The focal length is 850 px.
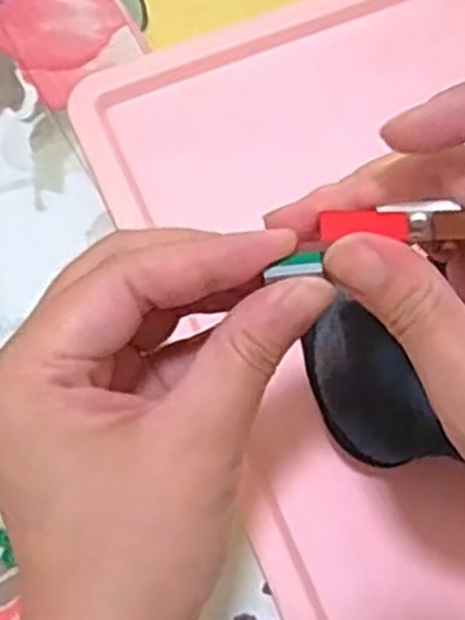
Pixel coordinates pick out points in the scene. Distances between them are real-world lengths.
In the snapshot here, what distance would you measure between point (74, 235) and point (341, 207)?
0.640 ft

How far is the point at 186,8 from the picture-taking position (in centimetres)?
44.9

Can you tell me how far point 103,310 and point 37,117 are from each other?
0.23m

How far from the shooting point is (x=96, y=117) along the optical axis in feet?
1.33

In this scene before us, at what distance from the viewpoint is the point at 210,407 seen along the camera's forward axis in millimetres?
223

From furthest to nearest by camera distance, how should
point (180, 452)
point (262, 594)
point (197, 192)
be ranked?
point (197, 192), point (262, 594), point (180, 452)

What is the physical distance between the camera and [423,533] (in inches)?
13.54

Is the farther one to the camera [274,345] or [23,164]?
[23,164]

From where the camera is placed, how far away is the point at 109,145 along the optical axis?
0.40m

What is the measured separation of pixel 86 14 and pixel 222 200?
0.12 meters

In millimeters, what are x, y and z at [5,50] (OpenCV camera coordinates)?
(-110, -127, 436)

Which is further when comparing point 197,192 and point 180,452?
point 197,192

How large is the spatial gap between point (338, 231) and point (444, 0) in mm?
247

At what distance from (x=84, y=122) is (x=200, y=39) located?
0.08 m

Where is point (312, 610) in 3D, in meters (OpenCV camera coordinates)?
(0.031, 0.117, 0.327)

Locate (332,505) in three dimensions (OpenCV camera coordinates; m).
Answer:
(0.041, 0.080, 0.347)

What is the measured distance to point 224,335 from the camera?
229mm

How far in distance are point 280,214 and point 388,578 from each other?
6.83 inches

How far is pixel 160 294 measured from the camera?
8.73 inches

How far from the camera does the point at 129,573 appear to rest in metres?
0.21

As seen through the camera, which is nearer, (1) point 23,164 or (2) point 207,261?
(2) point 207,261

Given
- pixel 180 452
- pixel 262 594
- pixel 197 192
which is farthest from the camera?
pixel 197 192

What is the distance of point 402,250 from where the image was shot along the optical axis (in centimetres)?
22.7
